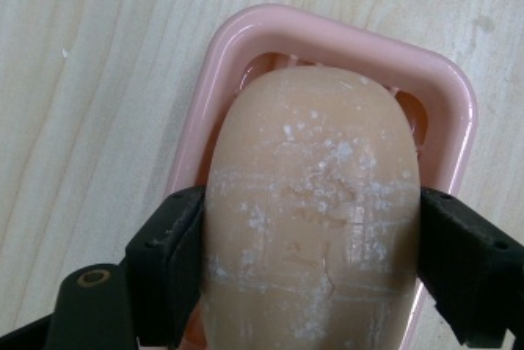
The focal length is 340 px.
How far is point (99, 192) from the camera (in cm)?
13.2
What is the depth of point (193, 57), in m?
0.130
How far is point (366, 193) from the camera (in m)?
0.074
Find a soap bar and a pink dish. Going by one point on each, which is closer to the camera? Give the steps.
Soap bar: at (311, 212), depth ≈ 7.4 cm
Pink dish: at (273, 36), depth ≈ 10.8 cm
Depths: 7.4 < 10.8
Closer to the camera: soap bar
